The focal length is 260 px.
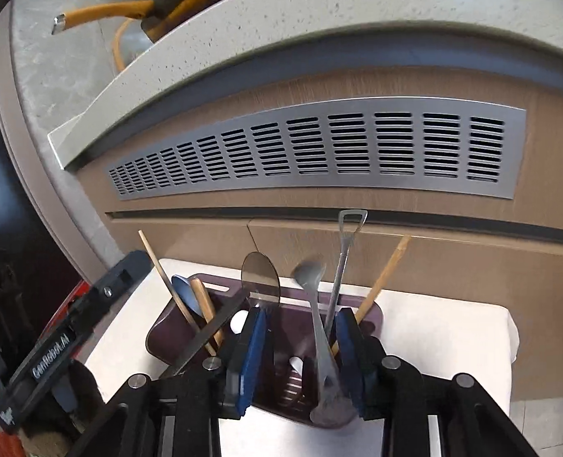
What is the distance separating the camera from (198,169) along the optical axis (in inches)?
11.43

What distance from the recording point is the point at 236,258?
37.5 centimetres

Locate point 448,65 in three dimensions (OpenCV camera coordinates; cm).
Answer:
(11.2, -11.8, 12.2)

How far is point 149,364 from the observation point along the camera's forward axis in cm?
28.5

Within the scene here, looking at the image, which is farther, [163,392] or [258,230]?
[258,230]

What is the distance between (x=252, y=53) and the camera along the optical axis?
16.4 centimetres

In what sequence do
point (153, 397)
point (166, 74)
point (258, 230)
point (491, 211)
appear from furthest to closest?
point (258, 230), point (166, 74), point (491, 211), point (153, 397)

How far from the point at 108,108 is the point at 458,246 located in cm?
44.2

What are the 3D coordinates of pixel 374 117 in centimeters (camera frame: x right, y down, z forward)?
(6.9, -8.7, 17.3)

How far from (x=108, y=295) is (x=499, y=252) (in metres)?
0.327

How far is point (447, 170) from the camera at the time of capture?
168 millimetres

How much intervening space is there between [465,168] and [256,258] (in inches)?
6.98

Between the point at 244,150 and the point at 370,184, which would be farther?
the point at 244,150

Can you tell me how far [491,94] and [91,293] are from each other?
0.296 meters

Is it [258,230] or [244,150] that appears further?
[258,230]

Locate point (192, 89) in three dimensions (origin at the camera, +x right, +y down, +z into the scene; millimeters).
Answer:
(-94, -145, 225)

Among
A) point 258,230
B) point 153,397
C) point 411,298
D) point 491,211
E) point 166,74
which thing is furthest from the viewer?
point 258,230

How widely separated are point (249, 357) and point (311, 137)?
0.181m

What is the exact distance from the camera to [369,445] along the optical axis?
15.3cm

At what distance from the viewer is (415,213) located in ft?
0.715

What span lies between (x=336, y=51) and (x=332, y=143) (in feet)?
0.259

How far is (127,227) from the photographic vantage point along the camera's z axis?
1.635 feet

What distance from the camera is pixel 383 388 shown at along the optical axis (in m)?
0.062
